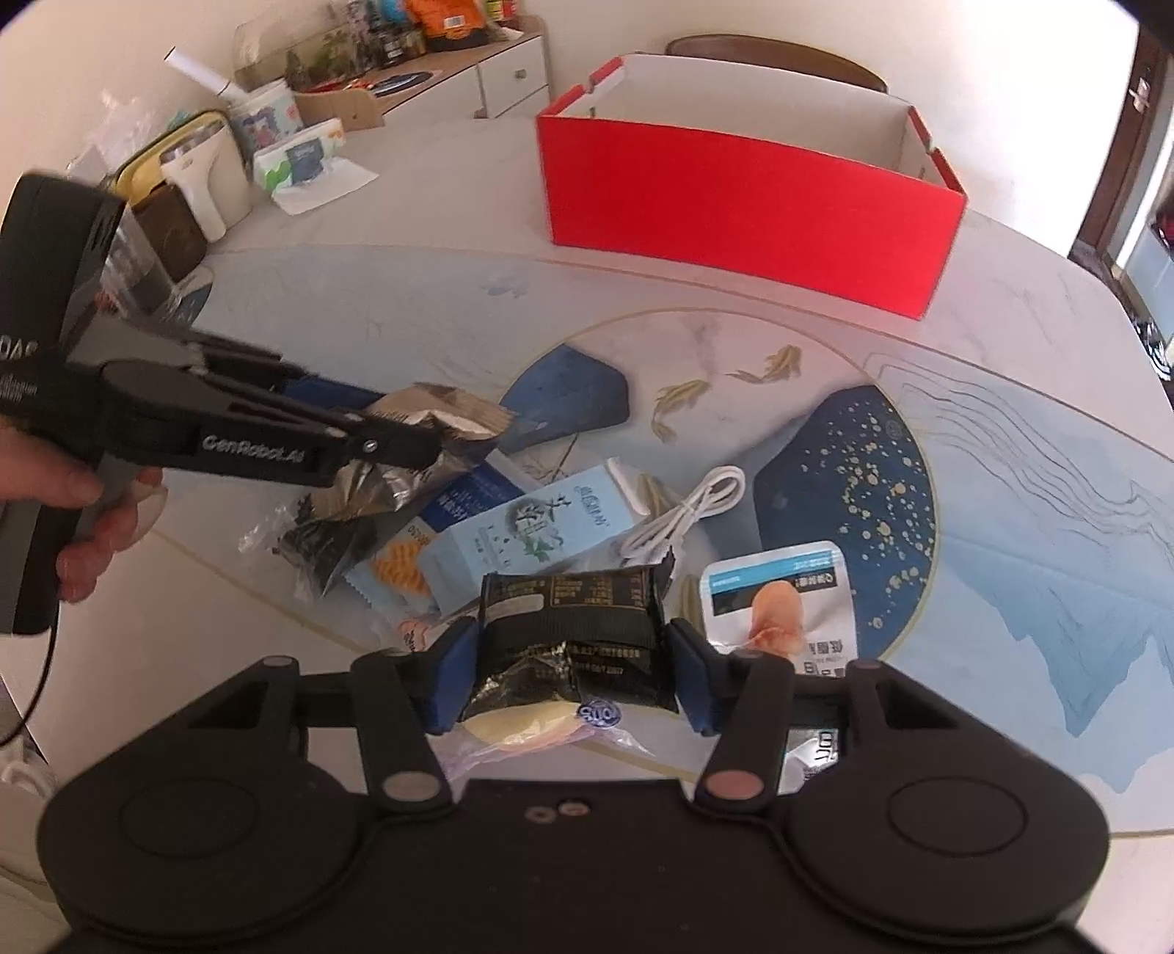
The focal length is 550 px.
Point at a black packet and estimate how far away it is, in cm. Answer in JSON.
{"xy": [577, 637], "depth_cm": 13.4}
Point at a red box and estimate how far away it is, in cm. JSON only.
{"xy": [817, 183], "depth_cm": 26.3}
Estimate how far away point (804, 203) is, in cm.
27.9
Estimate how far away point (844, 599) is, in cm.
21.4
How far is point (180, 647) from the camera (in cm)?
23.5
